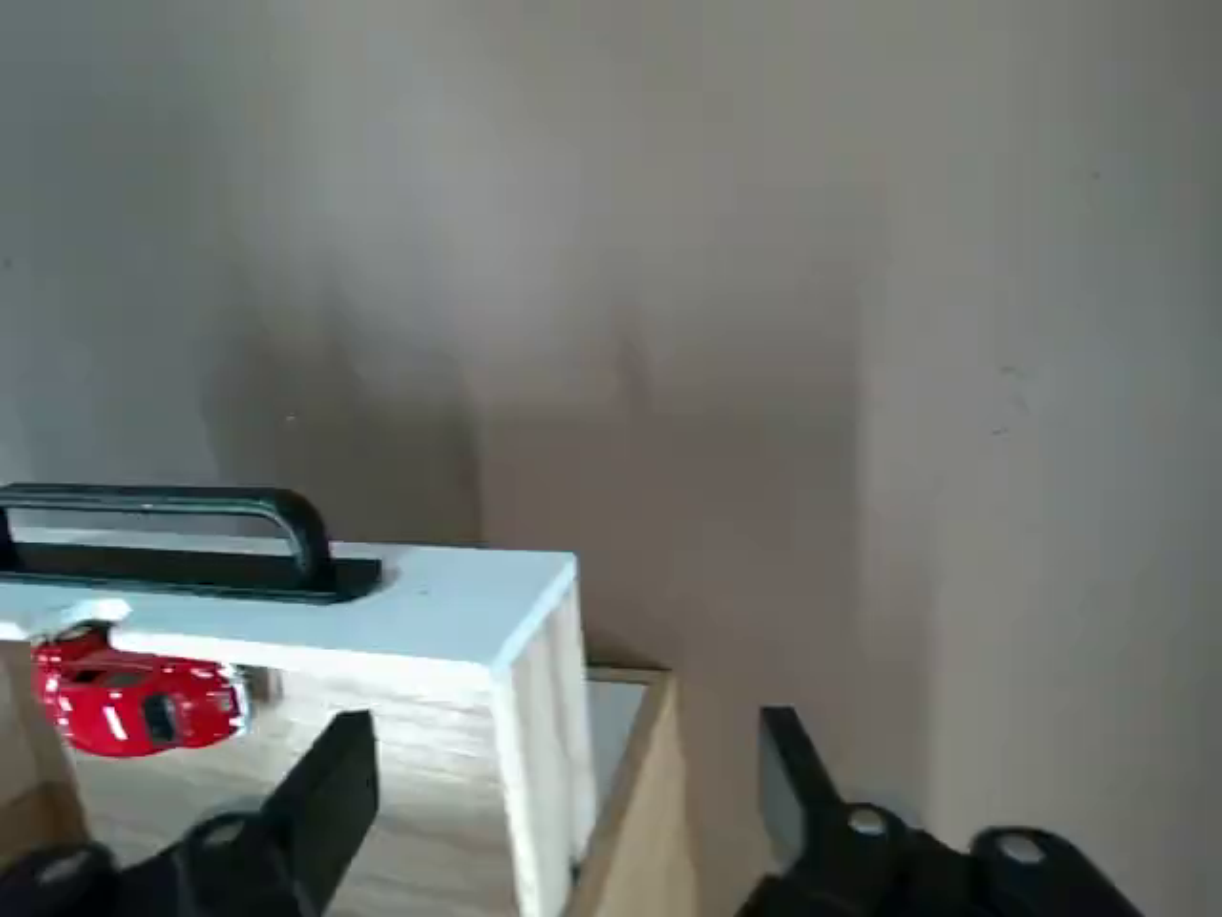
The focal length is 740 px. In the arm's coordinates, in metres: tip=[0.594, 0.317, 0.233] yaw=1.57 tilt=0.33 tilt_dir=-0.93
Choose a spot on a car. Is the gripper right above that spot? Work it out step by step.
Car: pixel (136, 696)
Spot straight below the gripper: (720, 434)
Gap right in the image ≈ -0.180 m
Gap up in the image ≈ -0.059 m
Image right, in the arm's axes = (cos(yaw), sin(yaw)) = (cos(1.57), sin(1.57)) = (0.001, 1.000)
Image up, in the arm's axes = (-sin(yaw), cos(yaw)) = (-1.000, 0.001)
Move = gap right · image right + gap up · image up = -0.180 · (0.001, 1.000) + (-0.059) · (-1.000, 0.001) = (0.059, -0.180) m
Target = tip + move = (0.594, 0.317) + (0.059, -0.180) = (0.653, 0.137) m
Distance to move = √(0.059² + (-0.180)²) = 0.189 m
Lined up (within 0.02 m)? 0.189 ≥ 0.02, so no
